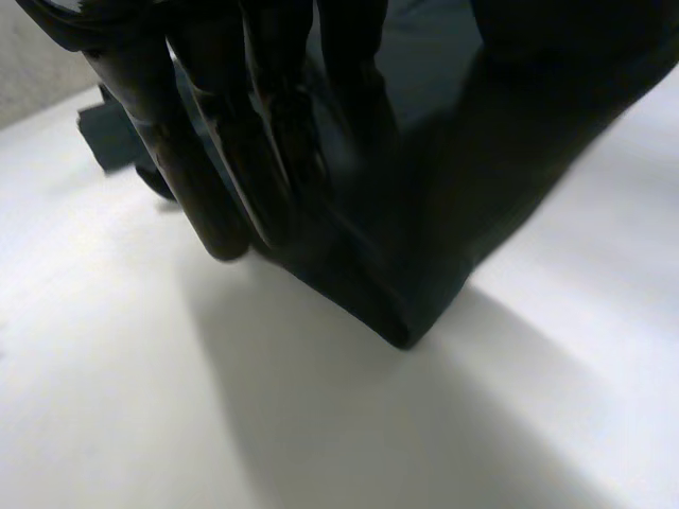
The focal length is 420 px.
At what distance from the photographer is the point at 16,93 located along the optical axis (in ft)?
1.980

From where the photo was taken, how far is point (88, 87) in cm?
64.2

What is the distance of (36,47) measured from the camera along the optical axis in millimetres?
592

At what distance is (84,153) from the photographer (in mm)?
449
